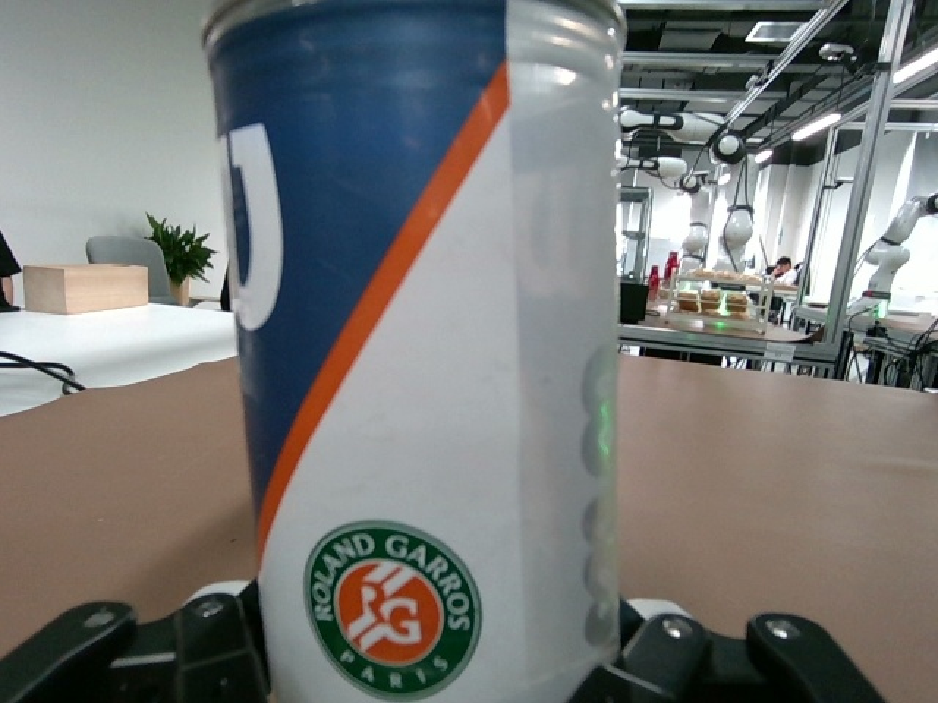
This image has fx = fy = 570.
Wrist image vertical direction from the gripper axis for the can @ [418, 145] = up
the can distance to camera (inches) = 3.0
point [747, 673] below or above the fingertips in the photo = below
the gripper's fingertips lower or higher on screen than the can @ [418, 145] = lower
